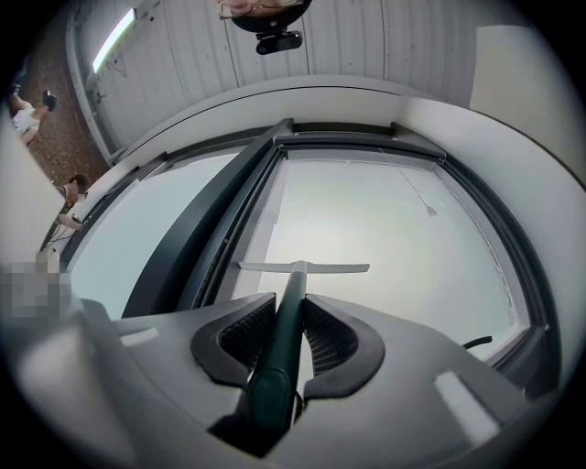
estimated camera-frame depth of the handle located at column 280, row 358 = 0.059 metres
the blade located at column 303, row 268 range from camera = 0.158 metres
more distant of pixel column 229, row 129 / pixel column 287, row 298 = pixel column 229, row 129
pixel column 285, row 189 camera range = 0.440 metres
